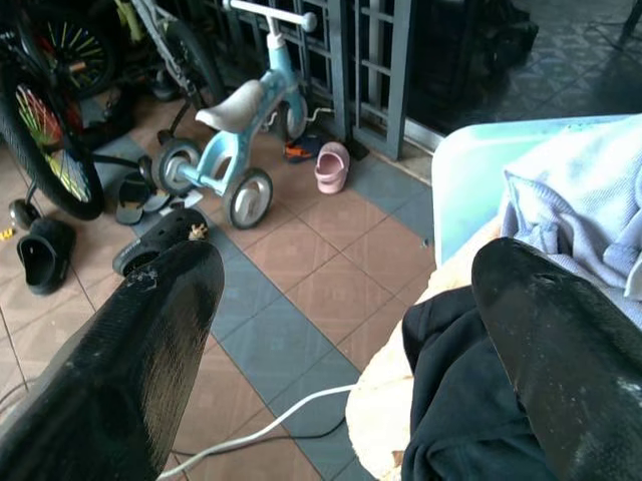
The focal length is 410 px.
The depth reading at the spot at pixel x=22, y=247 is 1.007 meters.
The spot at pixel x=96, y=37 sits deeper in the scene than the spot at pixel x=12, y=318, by 0.377 meters.
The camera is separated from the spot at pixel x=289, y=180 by 1.173 meters.
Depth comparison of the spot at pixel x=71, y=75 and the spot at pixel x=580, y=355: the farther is the spot at pixel x=71, y=75.
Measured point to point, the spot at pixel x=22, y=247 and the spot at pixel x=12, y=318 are 0.175 meters apart.
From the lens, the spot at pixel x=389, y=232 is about 1.036 meters away.
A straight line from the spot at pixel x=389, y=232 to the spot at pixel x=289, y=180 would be 0.337 meters long.
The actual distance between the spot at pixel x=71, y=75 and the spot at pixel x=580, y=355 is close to 1.460 meters.
